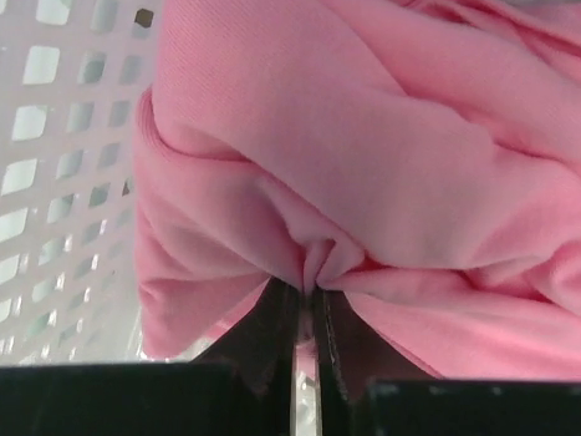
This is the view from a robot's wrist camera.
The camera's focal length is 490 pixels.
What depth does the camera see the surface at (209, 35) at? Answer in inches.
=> 3.9 in.
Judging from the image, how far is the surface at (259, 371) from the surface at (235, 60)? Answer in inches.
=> 2.4 in.
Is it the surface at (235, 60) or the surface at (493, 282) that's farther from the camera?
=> The surface at (493, 282).
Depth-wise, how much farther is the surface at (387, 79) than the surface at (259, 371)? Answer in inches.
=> 1.1 in.
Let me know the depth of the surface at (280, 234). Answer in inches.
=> 4.7 in.
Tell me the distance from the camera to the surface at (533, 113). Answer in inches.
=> 3.9 in.
